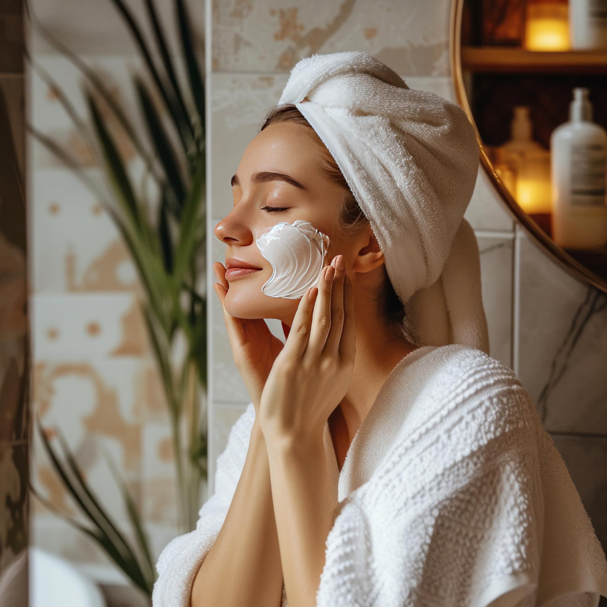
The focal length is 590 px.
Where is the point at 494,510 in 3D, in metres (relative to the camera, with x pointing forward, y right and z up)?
(0.61, 0.20, -0.22)

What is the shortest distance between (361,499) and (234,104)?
2.27ft

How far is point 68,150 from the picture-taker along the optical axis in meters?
1.37

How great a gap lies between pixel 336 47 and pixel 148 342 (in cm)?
79

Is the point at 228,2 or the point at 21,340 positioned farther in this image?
the point at 228,2

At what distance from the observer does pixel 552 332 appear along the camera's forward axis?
958 millimetres

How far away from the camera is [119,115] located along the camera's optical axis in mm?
1298

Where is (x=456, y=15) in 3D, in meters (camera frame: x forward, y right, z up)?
(0.92, 0.24, 0.45)

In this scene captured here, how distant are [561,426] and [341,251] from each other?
0.52m

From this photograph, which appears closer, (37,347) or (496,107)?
(496,107)

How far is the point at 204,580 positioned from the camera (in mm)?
728

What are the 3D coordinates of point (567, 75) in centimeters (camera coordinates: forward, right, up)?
(95, 43, 37)

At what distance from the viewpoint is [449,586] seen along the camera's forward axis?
0.59 m

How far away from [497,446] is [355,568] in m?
0.19

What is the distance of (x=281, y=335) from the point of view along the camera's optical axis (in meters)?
1.02

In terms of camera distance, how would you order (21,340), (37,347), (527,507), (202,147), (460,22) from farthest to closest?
(37,347) → (202,147) → (460,22) → (527,507) → (21,340)

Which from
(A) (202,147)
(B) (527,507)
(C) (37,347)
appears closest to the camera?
(B) (527,507)

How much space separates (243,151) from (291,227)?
0.39 metres

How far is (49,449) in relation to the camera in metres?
1.28

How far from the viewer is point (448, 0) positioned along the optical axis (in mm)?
937

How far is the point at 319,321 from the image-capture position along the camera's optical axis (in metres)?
0.65

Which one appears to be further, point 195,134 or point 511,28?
point 195,134

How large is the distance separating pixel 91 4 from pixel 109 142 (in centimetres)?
35
